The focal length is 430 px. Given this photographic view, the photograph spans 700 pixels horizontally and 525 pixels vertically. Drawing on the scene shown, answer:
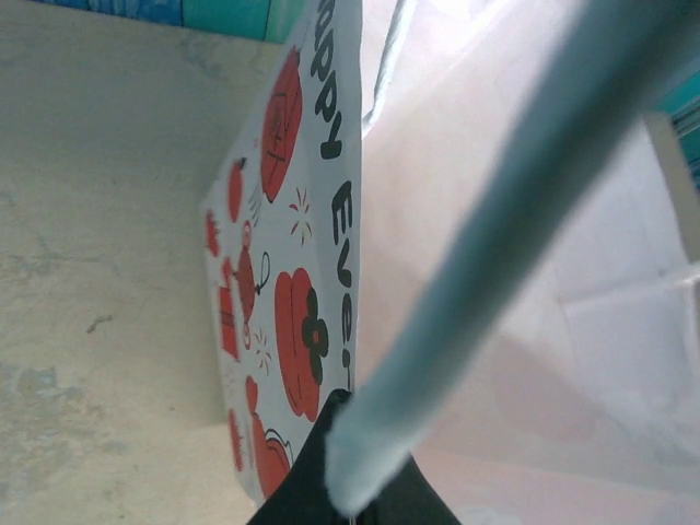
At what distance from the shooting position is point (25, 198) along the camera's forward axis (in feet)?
1.218

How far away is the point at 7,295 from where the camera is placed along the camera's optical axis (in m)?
0.344

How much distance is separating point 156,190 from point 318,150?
0.325 m

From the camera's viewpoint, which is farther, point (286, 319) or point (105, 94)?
point (105, 94)

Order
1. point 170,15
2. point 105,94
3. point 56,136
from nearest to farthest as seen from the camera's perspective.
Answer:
point 56,136, point 105,94, point 170,15

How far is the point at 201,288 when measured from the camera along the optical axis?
396mm

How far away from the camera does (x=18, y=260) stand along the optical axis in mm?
354

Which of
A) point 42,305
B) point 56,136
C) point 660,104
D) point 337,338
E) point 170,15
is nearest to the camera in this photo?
point 337,338

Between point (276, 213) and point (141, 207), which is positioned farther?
point (141, 207)

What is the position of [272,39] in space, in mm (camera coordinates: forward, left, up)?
(526, 98, 277)

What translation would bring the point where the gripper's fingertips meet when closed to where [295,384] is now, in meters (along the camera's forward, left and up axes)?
(0.062, 0.021, -0.012)

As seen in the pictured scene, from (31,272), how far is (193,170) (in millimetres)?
167

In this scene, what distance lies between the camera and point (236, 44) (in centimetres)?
49.6

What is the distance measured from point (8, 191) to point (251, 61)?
281mm

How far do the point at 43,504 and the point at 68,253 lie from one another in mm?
196

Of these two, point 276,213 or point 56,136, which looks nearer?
point 276,213

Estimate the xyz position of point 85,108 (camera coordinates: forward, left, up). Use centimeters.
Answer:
(41.4, 26.1, 15.1)

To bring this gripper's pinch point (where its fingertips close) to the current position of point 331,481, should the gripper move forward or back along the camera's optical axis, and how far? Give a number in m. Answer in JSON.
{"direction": "back", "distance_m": 0.038}

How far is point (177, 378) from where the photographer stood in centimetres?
36.6

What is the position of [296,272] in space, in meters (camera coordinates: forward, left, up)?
(0.157, 0.020, -0.004)

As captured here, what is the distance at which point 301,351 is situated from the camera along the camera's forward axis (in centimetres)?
15.2

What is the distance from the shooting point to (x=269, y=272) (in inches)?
7.32

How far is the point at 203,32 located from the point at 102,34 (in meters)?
0.106

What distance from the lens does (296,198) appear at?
158 millimetres

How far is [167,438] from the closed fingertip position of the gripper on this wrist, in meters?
0.316

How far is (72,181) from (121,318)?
0.455 ft

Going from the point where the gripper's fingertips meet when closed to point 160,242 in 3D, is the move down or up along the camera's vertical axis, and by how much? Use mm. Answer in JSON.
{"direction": "up", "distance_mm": 53}
